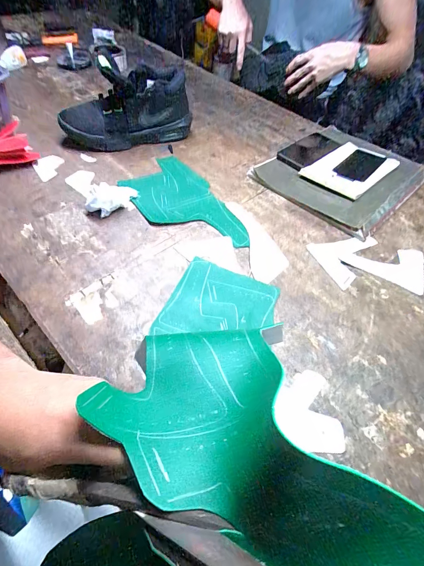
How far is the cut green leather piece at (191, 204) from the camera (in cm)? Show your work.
Edge pixels: (160, 158), (236, 248)
Real span across the line of sight ~ 23.0 cm
Span in the image = sqrt((236 - 160)**2 + (248 - 158)**2) = 118 px
Focal length ~ 290 px
Depth = focal length * real span / span in the image = 290 * 23.0 / 118 = 56.5 cm
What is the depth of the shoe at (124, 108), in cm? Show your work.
Edge pixels: (57, 119), (188, 99)
Real span across the line of sight ~ 29.3 cm
Span in the image = sqrt((188 - 57)**2 + (119 - 99)**2) = 133 px
Depth = focal length * real span / span in the image = 290 * 29.3 / 133 = 63.9 cm
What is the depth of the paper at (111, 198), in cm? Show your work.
Edge pixels: (87, 196), (137, 196)
Real span across the line of sight ~ 9.4 cm
Span in the image = 137 - 87 = 50 px
Depth = focal length * real span / span in the image = 290 * 9.4 / 50 = 54.5 cm
